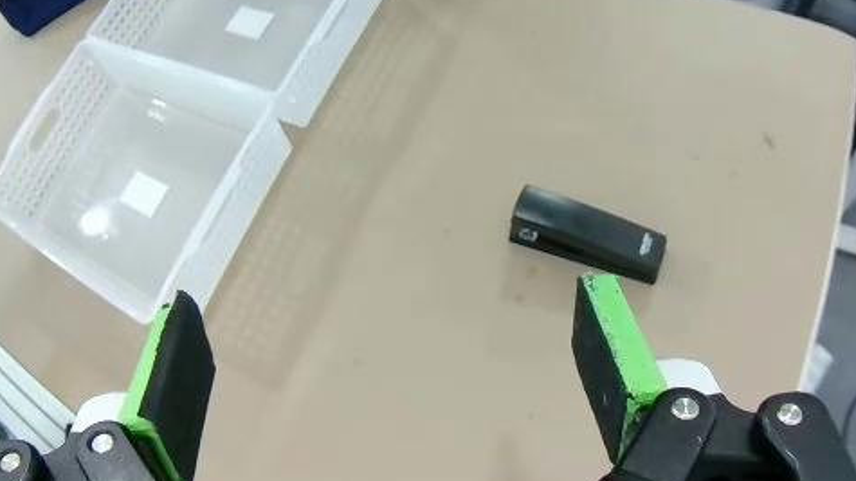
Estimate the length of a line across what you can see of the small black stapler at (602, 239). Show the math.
Physical size ≈ 11.1 cm
Edge pixels: (515, 211), (662, 259)
Size in pixels = √((662 - 515)² + (259 - 211)²) = 155 px
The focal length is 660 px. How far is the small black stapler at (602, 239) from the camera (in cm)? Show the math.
Distance = focal length · physical size / size in pixels = 660 · 11.1 / 155 = 47.3 cm
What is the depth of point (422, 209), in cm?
53.7
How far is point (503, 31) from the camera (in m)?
0.610
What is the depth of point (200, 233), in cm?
48.2
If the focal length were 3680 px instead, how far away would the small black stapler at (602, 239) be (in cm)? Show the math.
Distance = focal length · physical size / size in pixels = 3680 · 11.1 / 155 = 263.5 cm
